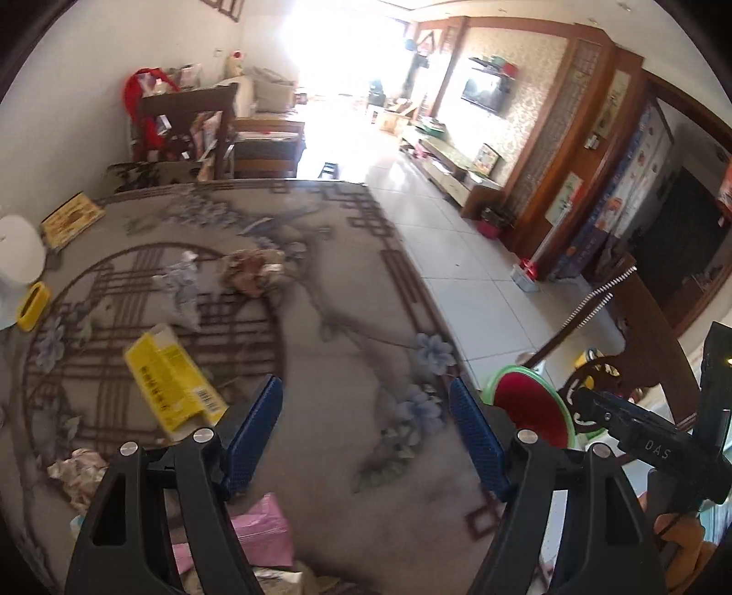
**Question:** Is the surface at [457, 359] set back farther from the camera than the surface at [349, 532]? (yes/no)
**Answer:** Yes.

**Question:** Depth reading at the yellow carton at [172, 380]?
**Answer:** Approximately 20.9 centimetres.

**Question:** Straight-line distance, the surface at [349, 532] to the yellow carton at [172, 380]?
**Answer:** ~21.8 centimetres

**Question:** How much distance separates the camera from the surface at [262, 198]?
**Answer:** Its depth is about 52.3 centimetres.

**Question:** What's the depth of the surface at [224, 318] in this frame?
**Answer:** The surface at [224, 318] sits about 32.4 centimetres away.

